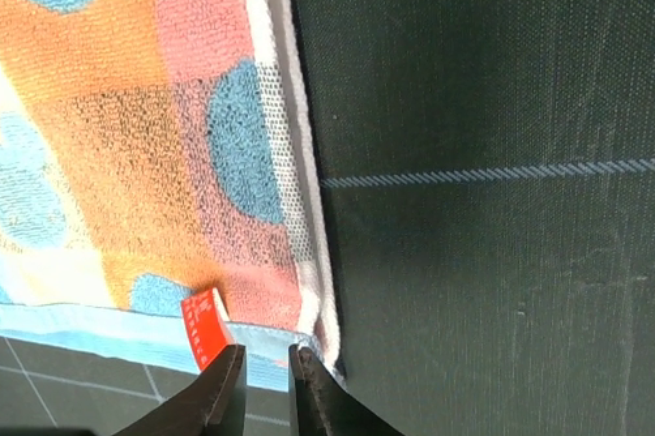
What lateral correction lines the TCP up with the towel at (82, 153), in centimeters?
left by 6.7 cm
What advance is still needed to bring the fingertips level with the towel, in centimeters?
7.4 cm
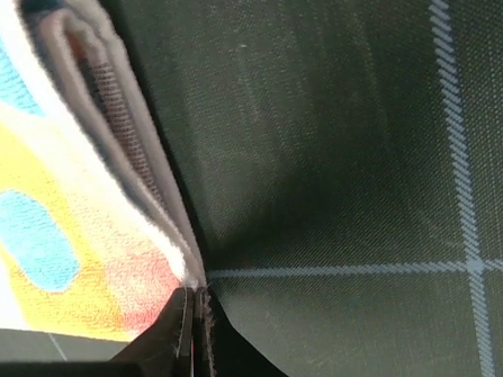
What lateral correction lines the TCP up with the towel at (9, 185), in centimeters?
left by 6.7 cm
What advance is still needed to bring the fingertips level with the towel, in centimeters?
3.6 cm
